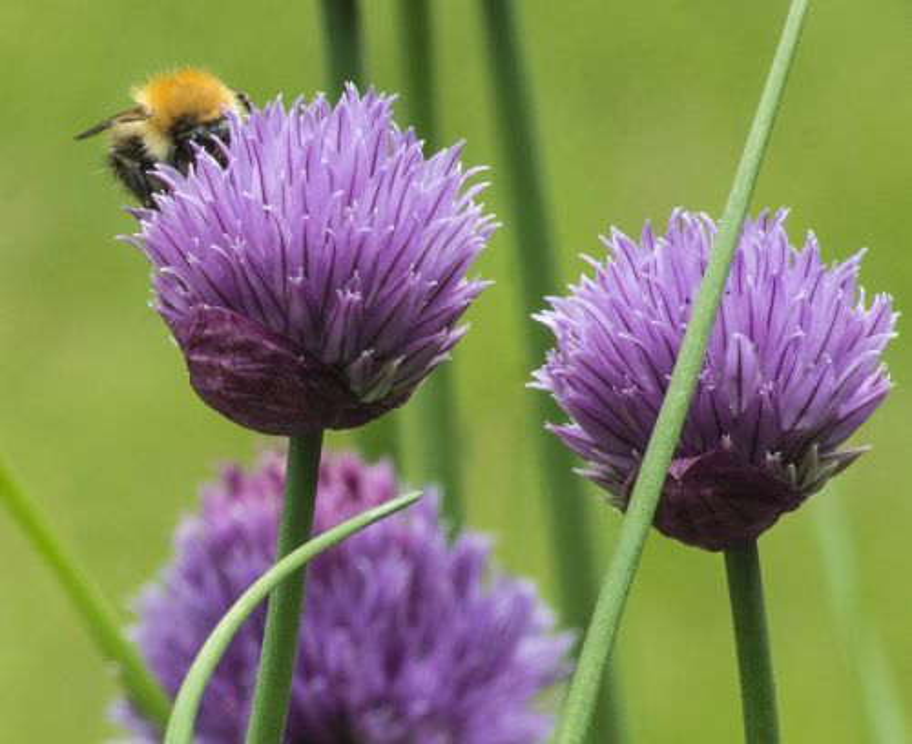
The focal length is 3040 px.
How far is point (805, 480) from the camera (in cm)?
18.0
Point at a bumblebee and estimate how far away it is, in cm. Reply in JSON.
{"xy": [168, 128], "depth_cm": 24.4}
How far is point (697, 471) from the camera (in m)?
0.177
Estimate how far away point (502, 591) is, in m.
0.271
